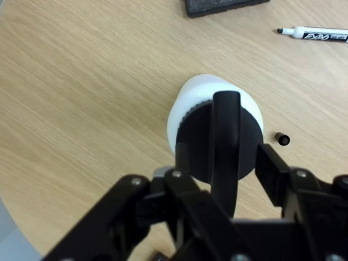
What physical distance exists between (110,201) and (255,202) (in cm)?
42.1

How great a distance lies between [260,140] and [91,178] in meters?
0.368

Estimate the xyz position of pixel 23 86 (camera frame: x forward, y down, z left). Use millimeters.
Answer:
(453, -74, 256)

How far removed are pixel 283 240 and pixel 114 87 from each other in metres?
0.397

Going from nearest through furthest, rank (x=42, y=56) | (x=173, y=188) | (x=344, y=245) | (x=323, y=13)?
(x=344, y=245)
(x=173, y=188)
(x=323, y=13)
(x=42, y=56)

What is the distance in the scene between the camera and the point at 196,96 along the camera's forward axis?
0.771ft

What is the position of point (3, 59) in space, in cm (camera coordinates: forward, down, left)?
(44.4, -11.9, 28.5)

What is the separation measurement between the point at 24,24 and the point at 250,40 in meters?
0.360

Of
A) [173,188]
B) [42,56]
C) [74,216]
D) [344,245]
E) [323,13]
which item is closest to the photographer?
[344,245]

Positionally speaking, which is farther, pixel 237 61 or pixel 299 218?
pixel 237 61

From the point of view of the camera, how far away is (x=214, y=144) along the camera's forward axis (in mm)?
173

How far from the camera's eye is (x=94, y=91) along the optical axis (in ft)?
1.468

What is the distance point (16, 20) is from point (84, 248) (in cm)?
46.5

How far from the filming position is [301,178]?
0.397ft

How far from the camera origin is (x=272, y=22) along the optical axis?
0.402m

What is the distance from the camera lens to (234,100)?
17.1cm

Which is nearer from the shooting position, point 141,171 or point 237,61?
point 237,61

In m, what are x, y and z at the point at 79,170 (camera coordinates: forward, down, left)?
(0.486, 0.073, 0.173)

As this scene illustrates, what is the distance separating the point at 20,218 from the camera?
51.6 cm

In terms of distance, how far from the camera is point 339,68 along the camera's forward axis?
0.412 metres

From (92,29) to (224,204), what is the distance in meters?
0.364

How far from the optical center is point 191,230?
0.089m

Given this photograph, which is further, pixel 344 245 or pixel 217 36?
pixel 217 36
